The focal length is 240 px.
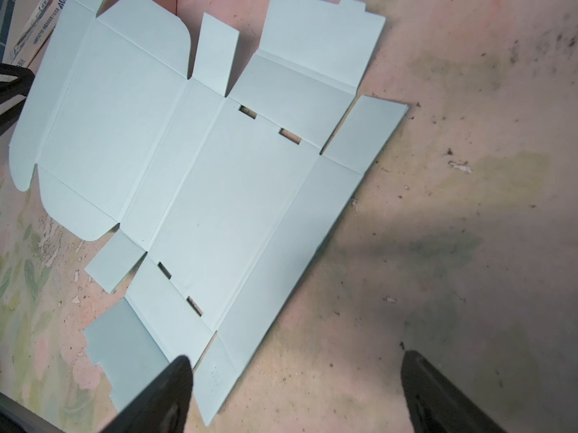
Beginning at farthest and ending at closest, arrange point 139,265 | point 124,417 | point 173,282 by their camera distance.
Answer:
point 139,265, point 173,282, point 124,417

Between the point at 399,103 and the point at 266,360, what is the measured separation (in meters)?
0.179

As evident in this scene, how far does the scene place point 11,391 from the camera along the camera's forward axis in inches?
12.04

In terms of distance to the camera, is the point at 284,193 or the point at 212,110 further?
the point at 212,110

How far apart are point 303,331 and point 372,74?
165 millimetres

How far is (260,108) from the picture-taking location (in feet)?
0.629

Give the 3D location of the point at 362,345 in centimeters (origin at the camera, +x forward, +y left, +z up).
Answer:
(13.9, -4.3, -7.1)

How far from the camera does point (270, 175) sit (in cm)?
18.2

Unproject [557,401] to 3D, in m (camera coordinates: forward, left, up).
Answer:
(0.101, -0.118, -0.076)

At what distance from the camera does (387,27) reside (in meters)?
0.165

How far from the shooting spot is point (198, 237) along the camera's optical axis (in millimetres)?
202

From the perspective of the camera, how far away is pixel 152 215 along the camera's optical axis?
226 millimetres

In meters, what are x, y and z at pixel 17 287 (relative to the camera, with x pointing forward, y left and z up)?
(0.343, 0.376, -0.092)

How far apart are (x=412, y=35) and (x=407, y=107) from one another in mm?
46

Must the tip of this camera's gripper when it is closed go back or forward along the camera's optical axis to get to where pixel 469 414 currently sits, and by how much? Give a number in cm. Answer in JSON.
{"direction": "back", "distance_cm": 3.1}

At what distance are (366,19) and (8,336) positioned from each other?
536 mm

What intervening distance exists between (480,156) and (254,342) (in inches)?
6.87

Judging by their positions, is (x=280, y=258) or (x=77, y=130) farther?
(x=77, y=130)

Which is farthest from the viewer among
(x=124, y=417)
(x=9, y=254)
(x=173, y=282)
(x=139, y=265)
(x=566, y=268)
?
(x=9, y=254)

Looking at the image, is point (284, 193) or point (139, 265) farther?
point (139, 265)

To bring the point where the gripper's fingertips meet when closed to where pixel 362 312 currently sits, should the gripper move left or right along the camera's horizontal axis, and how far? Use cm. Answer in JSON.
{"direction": "right", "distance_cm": 4.3}

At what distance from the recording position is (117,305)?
0.773 feet

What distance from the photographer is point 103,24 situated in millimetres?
234

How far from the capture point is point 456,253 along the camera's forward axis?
127 millimetres

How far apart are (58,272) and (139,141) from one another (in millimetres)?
204

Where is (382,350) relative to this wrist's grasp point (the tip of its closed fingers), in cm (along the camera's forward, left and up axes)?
(4.2, -5.2, -1.7)

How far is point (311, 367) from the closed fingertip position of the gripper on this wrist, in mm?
68
